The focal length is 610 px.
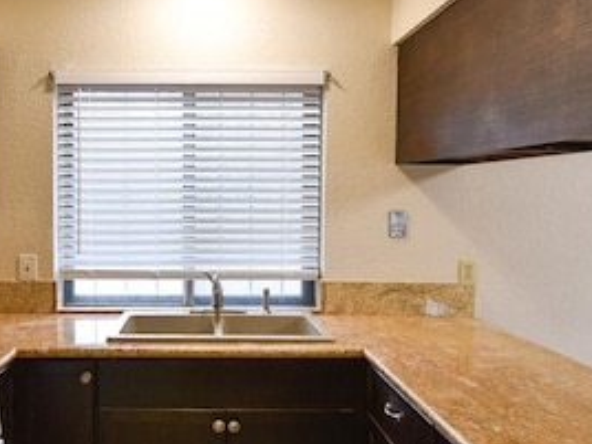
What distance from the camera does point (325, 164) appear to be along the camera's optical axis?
276cm

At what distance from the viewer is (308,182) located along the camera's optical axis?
9.21 feet

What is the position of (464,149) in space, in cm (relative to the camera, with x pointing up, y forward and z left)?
(24, 212, -53)

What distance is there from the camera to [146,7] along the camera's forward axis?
2575mm

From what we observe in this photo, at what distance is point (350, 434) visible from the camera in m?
2.17

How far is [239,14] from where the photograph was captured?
2.65 metres

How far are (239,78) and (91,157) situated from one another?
0.75 meters

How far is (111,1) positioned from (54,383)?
1.62m

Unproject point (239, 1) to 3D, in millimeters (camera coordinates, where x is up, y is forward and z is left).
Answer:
(961, 2645, 264)

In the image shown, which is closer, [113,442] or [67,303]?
[113,442]

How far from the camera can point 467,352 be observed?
2.20m

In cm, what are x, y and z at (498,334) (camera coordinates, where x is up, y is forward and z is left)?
(-43, 252, -75)

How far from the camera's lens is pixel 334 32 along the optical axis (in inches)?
108

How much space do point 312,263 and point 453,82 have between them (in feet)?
3.32

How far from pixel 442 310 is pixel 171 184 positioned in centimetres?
132

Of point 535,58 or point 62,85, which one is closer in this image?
point 535,58

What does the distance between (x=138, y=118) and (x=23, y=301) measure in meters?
0.97

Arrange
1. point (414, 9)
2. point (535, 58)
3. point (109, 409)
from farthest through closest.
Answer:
point (414, 9)
point (109, 409)
point (535, 58)

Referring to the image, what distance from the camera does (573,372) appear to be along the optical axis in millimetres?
2024

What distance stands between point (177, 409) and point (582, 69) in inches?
61.2

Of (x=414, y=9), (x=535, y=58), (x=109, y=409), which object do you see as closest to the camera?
(x=535, y=58)

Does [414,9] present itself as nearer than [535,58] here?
No

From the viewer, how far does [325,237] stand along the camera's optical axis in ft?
9.11
